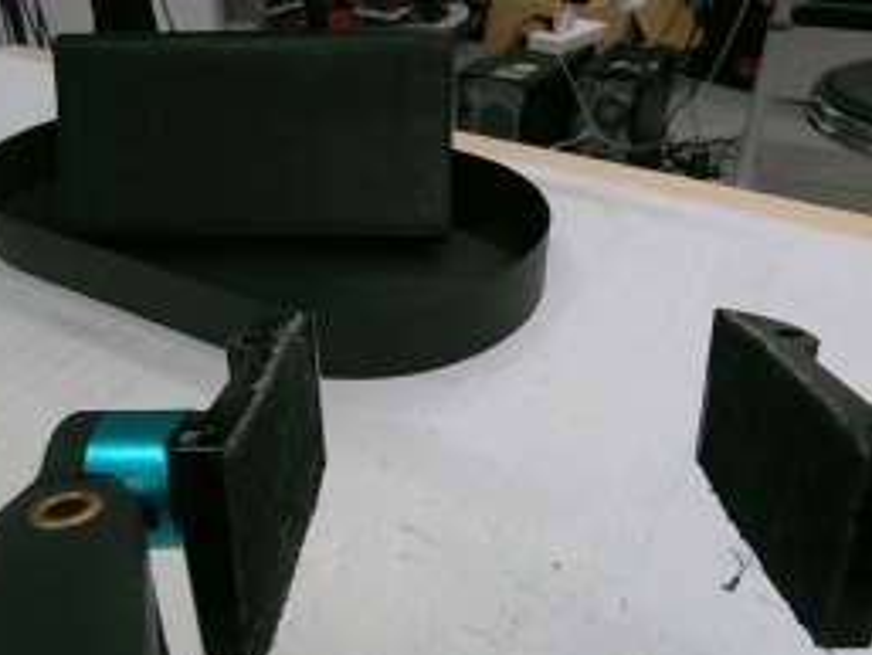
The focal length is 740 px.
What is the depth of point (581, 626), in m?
0.192
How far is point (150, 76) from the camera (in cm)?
33.8
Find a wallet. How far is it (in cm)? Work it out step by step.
Position in the image: (242, 130)
Edge pixels: (60, 138), (450, 131)
Apparent size = sqrt((450 - 60)^2 + (138 - 131)^2) = 390 px
Actual size ≈ 18.4 cm
Depth = focal length * actual size / apparent size = 740 * 18.4 / 390 = 34.9 cm
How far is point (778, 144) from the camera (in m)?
2.089
